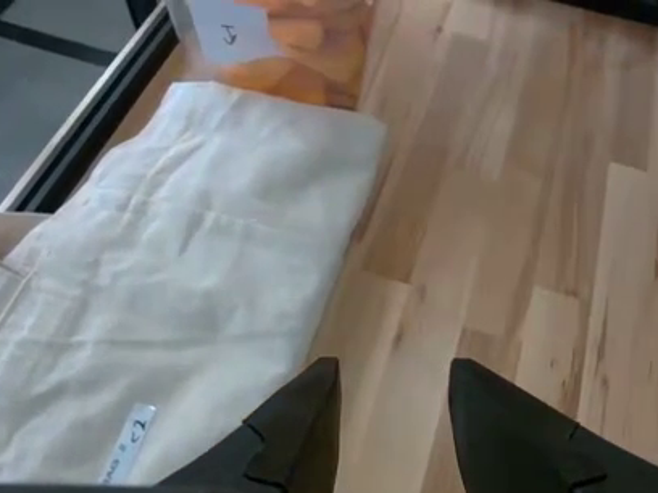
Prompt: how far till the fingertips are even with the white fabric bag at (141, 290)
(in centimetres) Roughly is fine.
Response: 21

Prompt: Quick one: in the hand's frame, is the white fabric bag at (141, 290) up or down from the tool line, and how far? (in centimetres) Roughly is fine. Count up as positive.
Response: -5

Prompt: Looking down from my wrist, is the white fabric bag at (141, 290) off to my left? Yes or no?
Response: yes

